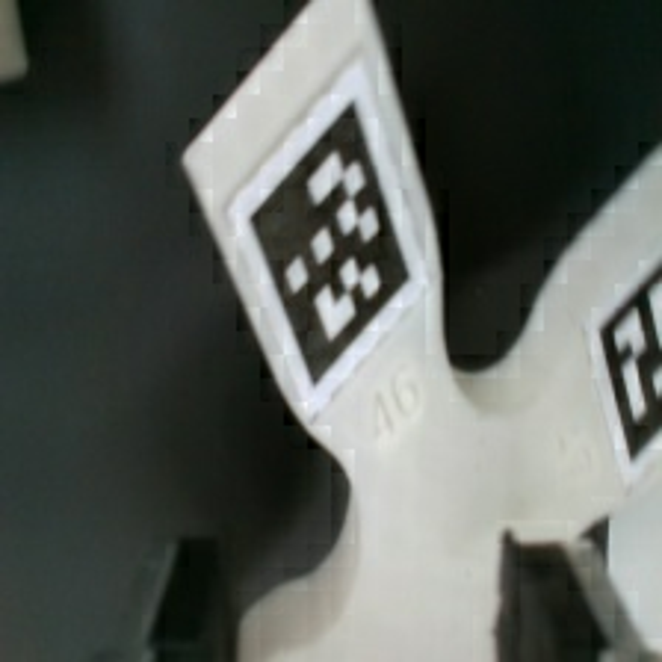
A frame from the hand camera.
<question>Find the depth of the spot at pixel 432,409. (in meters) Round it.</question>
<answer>0.09 meters</answer>
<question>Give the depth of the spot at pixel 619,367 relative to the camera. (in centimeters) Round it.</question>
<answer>9 centimeters</answer>
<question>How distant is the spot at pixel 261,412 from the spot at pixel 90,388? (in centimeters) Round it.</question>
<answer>4 centimeters</answer>
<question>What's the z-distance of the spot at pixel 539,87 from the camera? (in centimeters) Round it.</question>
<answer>12 centimeters</answer>
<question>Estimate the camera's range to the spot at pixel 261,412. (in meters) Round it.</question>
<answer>0.12 meters</answer>
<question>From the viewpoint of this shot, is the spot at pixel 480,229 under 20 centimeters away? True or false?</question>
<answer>true</answer>
